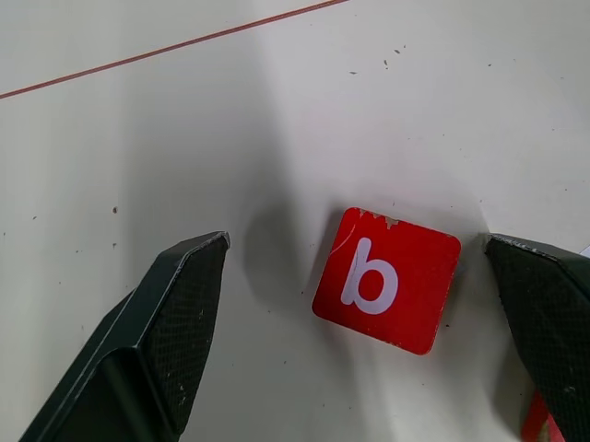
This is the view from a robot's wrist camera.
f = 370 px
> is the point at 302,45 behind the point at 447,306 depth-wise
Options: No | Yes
Yes
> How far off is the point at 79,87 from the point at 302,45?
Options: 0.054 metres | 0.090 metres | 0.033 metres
0.090 metres
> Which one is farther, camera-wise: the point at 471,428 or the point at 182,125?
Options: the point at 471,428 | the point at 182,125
the point at 182,125
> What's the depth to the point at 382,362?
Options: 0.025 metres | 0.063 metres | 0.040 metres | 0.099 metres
0.099 metres
